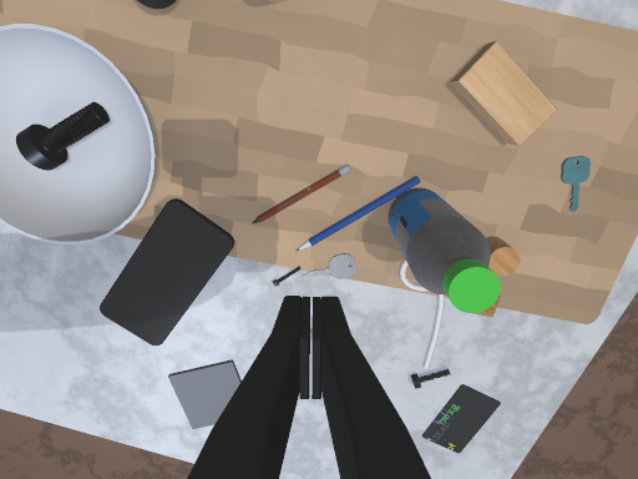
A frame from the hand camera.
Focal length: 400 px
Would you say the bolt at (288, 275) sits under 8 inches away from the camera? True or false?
False
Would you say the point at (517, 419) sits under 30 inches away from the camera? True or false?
True
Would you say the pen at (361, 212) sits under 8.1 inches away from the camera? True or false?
False
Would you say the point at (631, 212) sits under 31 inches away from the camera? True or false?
True
